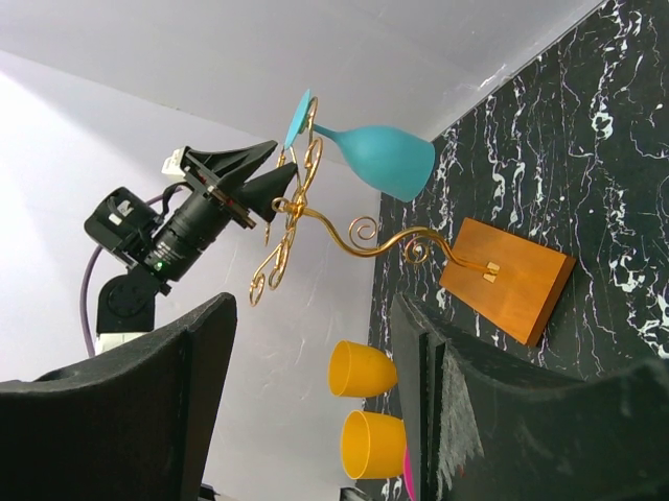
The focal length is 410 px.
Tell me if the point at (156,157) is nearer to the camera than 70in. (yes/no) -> Yes
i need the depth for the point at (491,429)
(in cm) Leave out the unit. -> 6.0
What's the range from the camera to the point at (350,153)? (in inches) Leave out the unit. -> 19.1
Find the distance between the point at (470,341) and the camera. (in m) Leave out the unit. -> 0.096
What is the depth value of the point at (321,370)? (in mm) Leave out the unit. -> 892
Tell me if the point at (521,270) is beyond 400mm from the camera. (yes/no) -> Yes
